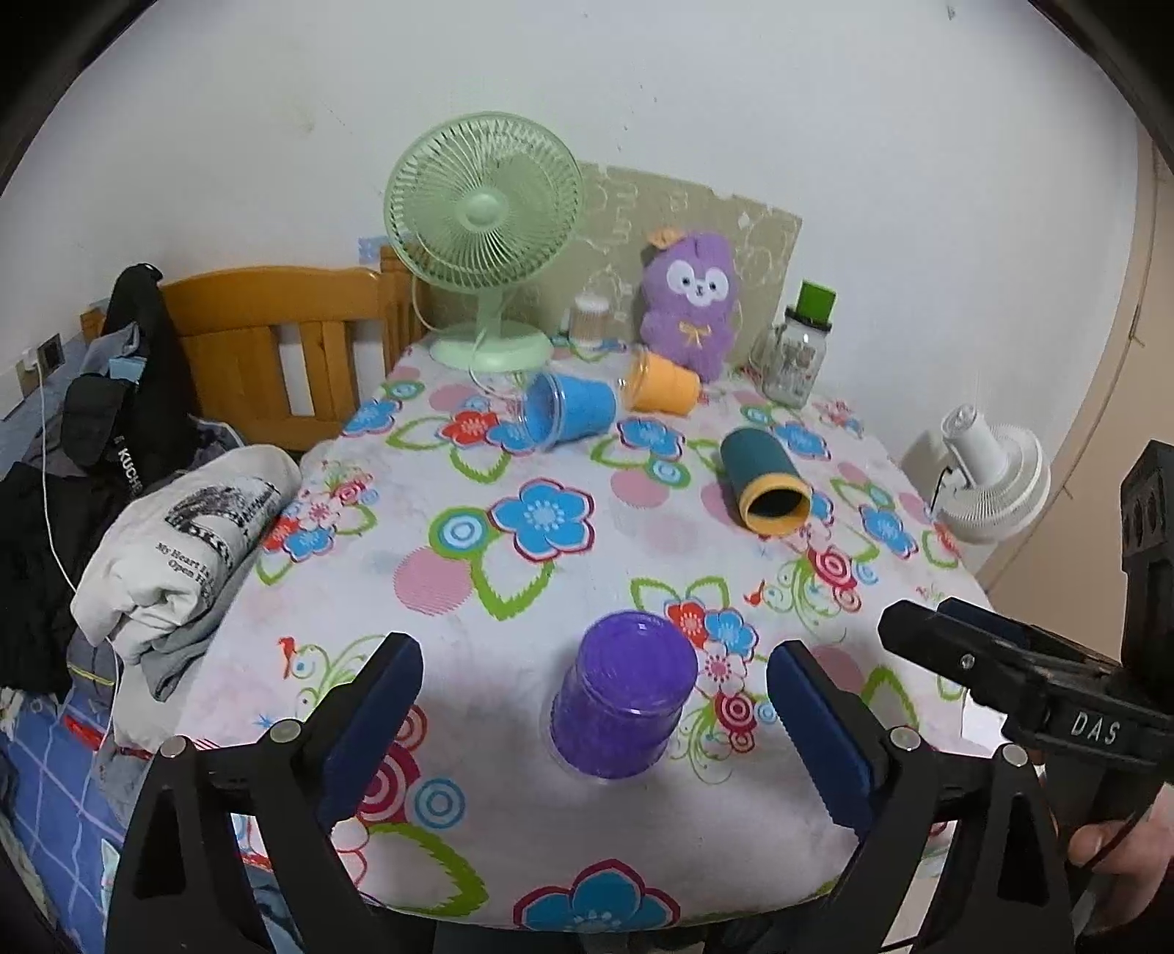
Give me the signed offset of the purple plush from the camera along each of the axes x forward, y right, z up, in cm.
(56.6, 13.9, 31.5)
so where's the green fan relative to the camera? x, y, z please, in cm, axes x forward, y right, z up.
(37.0, -11.0, 31.6)
